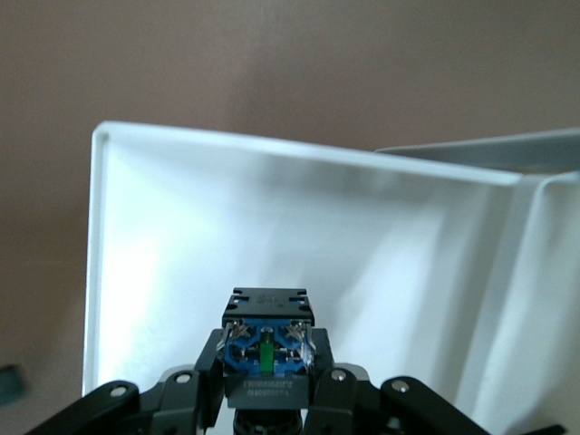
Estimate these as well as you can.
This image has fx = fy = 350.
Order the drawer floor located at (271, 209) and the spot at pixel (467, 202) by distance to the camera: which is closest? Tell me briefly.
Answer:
Should be the spot at pixel (467, 202).
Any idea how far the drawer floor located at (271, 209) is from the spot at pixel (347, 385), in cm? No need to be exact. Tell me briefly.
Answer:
Estimated: 9 cm.
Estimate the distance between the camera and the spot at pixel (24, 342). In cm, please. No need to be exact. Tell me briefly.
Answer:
Maybe 35 cm.
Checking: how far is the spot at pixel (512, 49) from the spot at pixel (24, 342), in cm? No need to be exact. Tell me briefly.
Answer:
It's about 57 cm.
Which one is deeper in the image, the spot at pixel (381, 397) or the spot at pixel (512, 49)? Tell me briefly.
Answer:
The spot at pixel (512, 49).
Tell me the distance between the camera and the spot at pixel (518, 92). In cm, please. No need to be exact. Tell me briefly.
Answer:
Looks like 35 cm.
